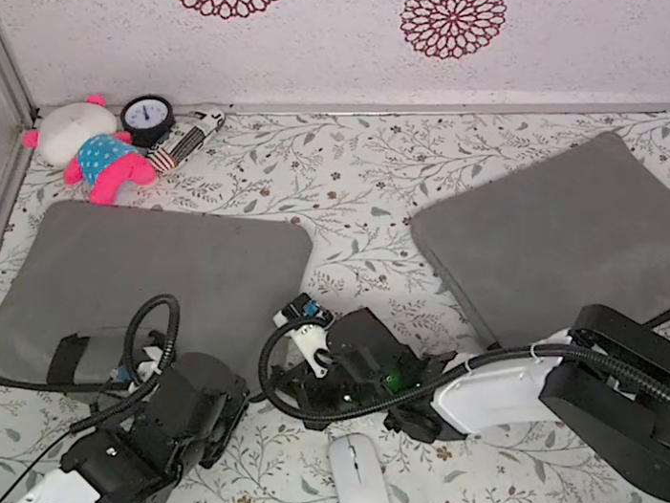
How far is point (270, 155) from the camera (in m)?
1.178
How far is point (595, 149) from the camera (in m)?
1.172
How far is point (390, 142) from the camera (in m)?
1.197
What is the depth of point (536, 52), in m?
1.201
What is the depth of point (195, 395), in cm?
63.5
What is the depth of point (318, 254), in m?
1.052
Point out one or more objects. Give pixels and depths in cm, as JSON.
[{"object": "white computer mouse", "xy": [362, 492], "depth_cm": 82.1}, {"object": "black round gauge", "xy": [149, 118], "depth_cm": 119.6}, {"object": "small striped tool", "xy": [162, 158], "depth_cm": 112.5}, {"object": "pink white plush toy", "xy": [85, 137], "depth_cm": 110.9}]
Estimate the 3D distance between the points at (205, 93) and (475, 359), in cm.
77.3
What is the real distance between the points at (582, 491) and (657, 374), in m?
0.390
